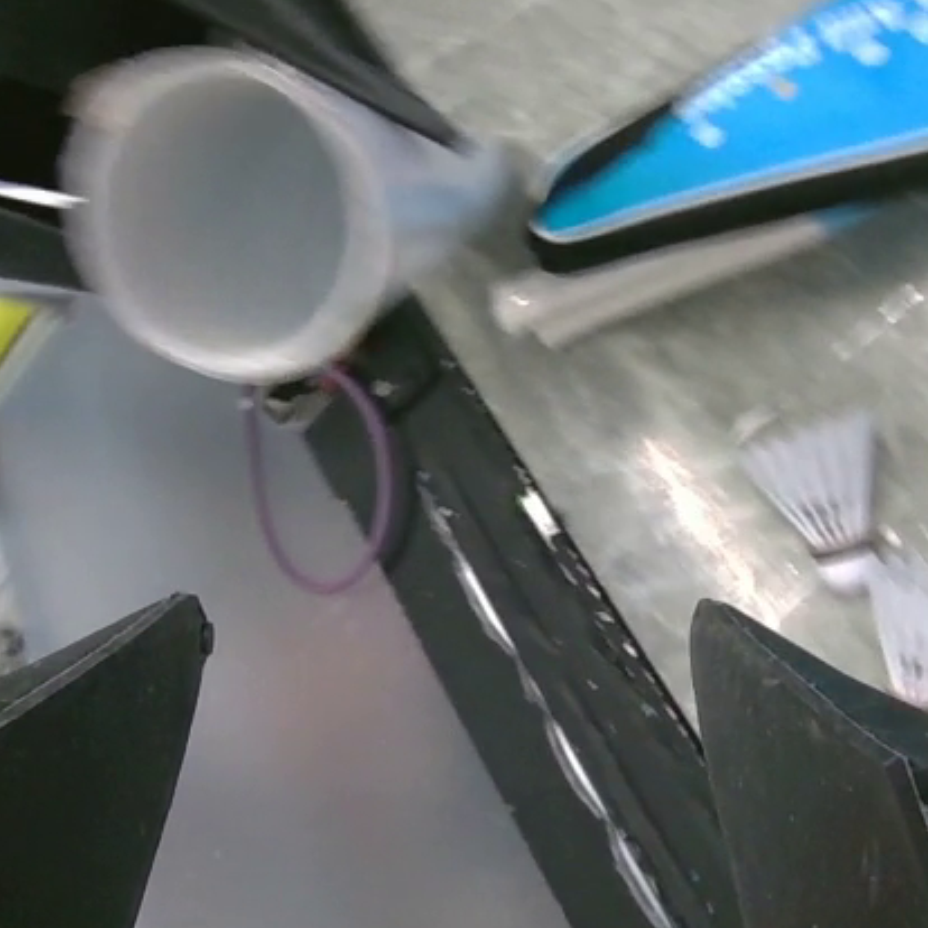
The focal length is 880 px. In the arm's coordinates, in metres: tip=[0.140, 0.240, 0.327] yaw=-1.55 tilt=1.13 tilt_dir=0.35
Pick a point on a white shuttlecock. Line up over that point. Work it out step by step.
White shuttlecock: at (812, 474)
Where the gripper would land: (863, 630)
Gap right in the picture ~ -0.017 m
Gap up in the picture ~ 0.075 m
Picture right, in the arm's axes = (cos(yaw), sin(yaw)) = (cos(-1.55), sin(-1.55)) = (0.021, -1.000)
Picture up, in the arm's axes = (-sin(yaw), cos(yaw)) = (1.000, 0.021)
Move = gap right * picture right + gap up * picture up = -0.017 * (0.021, -1.000) + 0.075 * (1.000, 0.021) = (0.075, 0.019) m
Goal = tip + move = (0.140, 0.240) + (0.075, 0.019) = (0.215, 0.259) m
Length of the move = sqrt(0.075**2 + 0.019**2) = 0.077 m
Lined up before the move (within 0.02 m)? 0.077 >= 0.02, so no
